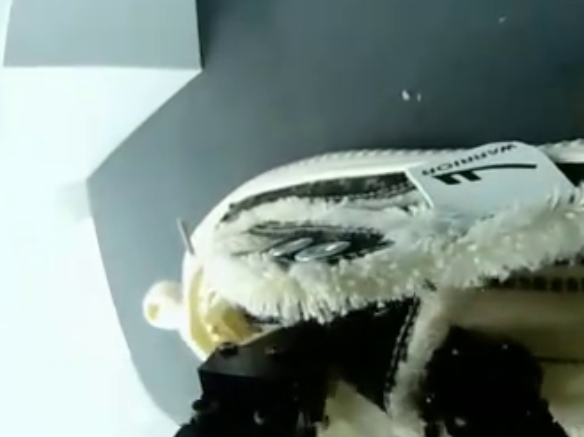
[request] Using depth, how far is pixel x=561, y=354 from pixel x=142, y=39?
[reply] approx 10.7in
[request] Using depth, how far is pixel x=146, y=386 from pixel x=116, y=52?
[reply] approx 20.2in
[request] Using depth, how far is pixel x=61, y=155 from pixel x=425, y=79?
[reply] approx 14.5in
